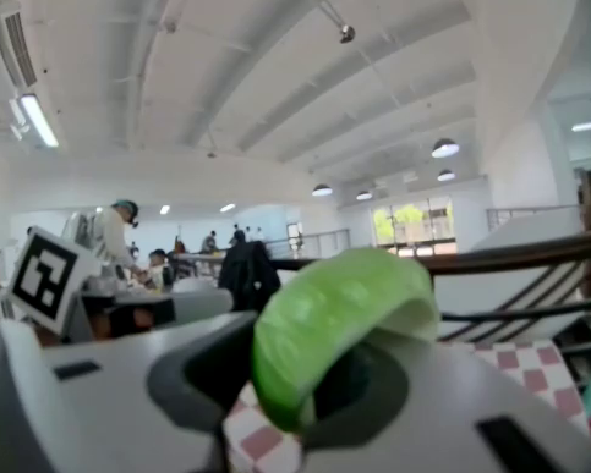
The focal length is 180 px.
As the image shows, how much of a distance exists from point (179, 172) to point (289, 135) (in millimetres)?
2955

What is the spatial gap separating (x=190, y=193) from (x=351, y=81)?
4.325 metres

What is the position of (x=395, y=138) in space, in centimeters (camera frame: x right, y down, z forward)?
(285.6, -268.0, 450.1)

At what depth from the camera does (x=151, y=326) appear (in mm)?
111

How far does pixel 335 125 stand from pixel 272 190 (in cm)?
258.6

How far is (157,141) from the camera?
3.186m

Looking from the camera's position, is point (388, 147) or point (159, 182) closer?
point (159, 182)

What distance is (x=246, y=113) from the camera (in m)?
3.313

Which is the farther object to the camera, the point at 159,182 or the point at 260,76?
the point at 159,182

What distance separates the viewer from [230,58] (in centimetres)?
187.7

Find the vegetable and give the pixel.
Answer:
(340, 322)

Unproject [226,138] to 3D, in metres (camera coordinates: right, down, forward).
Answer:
(-1.697, -2.476, 4.089)

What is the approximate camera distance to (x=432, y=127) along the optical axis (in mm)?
3812

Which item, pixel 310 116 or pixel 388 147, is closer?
pixel 310 116

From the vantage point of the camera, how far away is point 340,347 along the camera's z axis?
7.1 centimetres

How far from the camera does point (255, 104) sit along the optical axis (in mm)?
3118

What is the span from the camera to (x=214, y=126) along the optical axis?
3.431 metres

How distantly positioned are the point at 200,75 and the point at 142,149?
2.421 m
